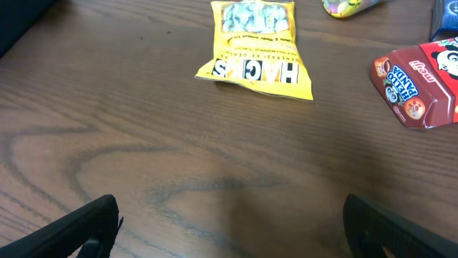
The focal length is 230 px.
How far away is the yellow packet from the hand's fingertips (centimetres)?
16.9
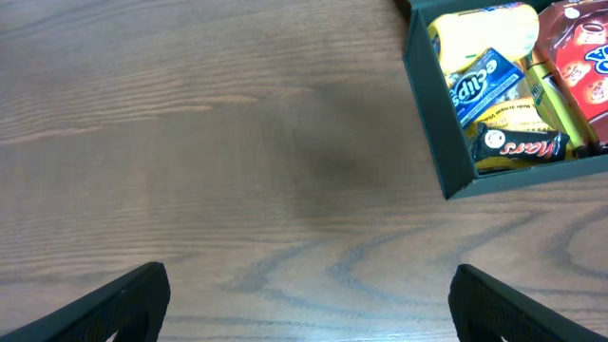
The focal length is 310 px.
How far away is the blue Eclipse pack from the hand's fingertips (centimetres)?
29.8
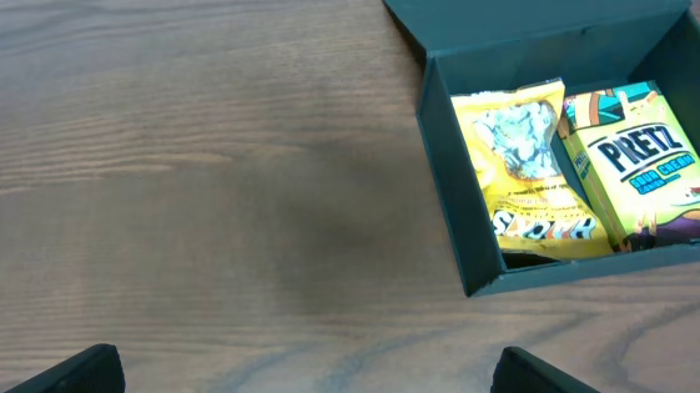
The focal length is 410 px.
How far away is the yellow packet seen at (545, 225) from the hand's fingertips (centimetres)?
28.1
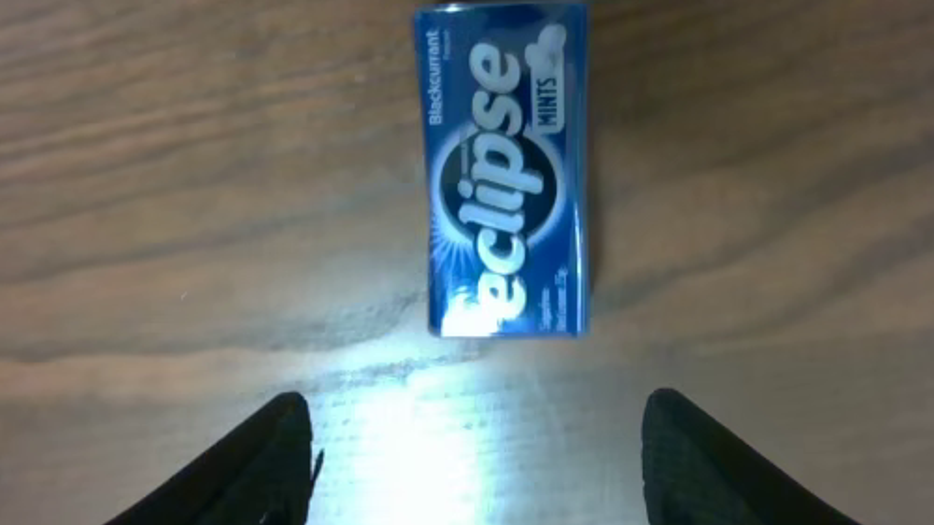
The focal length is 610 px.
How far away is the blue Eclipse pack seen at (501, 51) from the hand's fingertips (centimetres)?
8.0
